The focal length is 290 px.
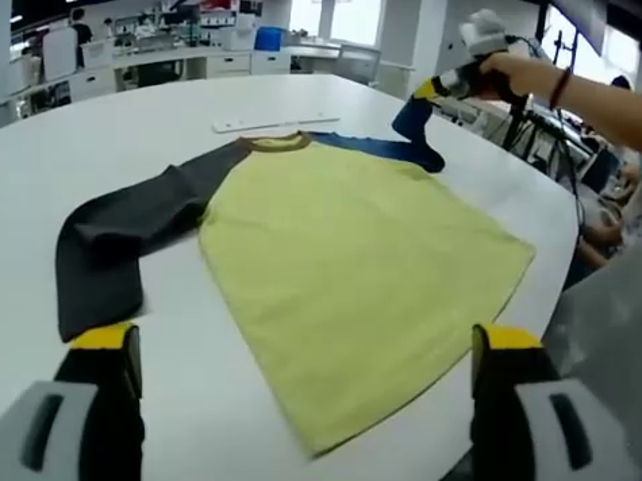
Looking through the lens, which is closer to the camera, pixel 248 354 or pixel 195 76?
pixel 248 354

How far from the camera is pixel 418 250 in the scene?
11.92 inches

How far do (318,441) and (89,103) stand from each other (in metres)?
1.053

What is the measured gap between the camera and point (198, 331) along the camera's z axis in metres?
0.196

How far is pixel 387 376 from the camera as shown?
7.51 inches

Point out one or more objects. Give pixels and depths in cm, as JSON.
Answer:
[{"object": "dark grey sleeve", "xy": [114, 237], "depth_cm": 22.0}, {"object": "long white flat strip", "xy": [275, 123], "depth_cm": 55.1}, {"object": "blue sleeve", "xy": [380, 145], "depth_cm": 52.7}]

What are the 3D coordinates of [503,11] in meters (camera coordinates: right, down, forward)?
(3.188, -3.647, 2.816)

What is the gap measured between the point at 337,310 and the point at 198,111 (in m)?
0.588

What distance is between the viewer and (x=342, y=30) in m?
4.899

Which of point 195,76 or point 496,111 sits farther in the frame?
point 195,76

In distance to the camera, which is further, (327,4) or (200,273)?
(327,4)

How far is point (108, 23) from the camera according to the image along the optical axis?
3059mm

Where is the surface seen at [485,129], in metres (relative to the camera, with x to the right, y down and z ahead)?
(1.464, -0.924, 2.051)

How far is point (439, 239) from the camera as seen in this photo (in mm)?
323

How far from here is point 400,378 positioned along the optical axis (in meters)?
0.190

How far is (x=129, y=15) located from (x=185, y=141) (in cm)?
628.7

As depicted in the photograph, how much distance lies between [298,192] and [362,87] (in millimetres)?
922

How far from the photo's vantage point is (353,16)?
4.564 m
